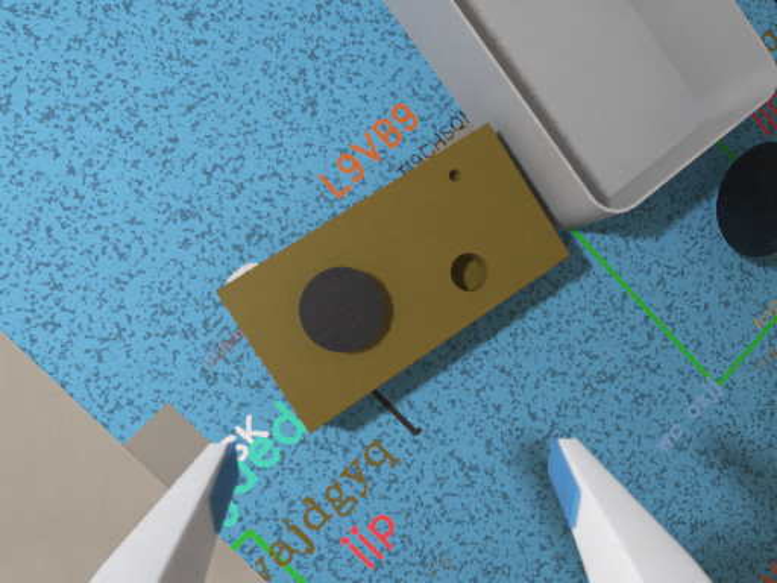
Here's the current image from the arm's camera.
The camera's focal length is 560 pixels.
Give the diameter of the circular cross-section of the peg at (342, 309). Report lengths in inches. 1.7
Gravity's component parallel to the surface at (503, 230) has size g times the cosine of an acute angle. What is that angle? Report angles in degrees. 90
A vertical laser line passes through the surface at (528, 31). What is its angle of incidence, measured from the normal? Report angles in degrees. 0
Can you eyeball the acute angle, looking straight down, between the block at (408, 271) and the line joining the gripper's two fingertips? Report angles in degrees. 33
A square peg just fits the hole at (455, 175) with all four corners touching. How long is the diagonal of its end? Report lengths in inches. 0.3
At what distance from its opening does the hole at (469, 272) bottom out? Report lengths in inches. 0.6
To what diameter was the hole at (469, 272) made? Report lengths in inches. 0.8
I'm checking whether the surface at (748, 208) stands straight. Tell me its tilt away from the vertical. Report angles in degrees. 0
